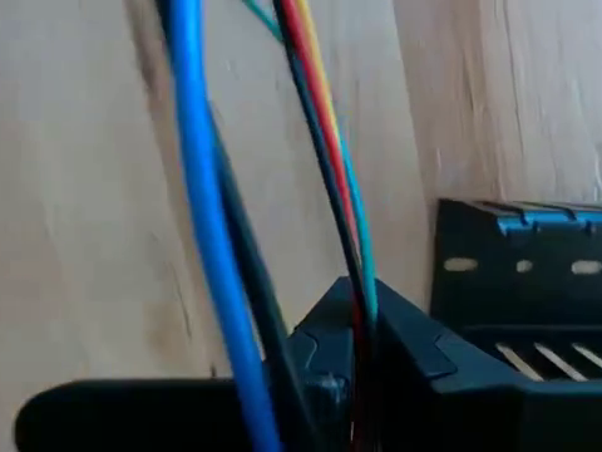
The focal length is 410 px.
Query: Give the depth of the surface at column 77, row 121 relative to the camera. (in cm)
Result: 13.8
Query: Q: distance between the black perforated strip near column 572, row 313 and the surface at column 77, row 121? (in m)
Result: 0.187
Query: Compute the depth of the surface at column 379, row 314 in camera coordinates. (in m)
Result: 0.082
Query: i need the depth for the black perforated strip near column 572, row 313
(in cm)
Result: 14.4
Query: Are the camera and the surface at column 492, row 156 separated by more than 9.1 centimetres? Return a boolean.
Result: True
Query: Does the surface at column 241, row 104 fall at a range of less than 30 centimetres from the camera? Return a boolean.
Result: True
